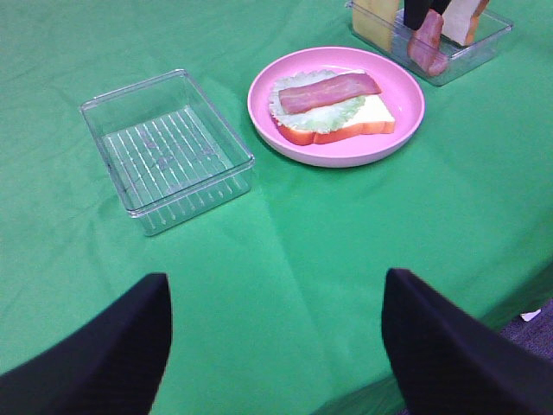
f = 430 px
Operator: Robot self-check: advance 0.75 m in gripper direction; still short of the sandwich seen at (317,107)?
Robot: no
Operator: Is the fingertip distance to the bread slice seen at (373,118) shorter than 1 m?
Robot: yes
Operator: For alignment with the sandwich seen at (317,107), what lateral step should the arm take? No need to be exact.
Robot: 0.06 m right
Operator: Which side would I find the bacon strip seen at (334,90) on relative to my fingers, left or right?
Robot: right
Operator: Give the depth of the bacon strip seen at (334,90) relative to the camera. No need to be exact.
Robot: 0.52 m
